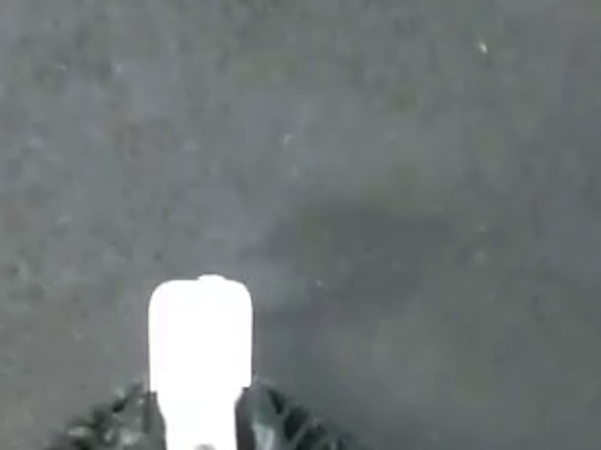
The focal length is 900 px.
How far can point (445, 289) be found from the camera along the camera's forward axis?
0.16 metres

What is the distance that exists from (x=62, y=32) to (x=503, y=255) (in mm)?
84

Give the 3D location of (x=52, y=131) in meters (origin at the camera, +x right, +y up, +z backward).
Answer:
(-0.041, 0.015, -0.148)

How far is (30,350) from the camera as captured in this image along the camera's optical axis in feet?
0.53

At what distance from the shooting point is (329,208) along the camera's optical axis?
0.510 feet

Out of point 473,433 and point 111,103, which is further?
point 473,433

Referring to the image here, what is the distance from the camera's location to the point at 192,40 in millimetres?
144

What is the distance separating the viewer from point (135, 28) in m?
0.14

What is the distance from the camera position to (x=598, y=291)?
165 mm

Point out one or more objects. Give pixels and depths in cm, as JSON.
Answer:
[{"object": "small white plug", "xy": [200, 338], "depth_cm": 13.0}]

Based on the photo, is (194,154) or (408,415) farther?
(408,415)

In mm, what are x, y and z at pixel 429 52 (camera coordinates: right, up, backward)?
(21, 27, -148)

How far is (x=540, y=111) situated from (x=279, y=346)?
0.199ft

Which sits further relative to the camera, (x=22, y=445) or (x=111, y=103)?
(x=22, y=445)

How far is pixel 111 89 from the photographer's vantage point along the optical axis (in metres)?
0.15

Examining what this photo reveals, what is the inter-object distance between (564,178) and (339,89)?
4.2 cm

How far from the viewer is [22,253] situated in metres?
0.15

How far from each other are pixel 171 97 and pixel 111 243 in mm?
28
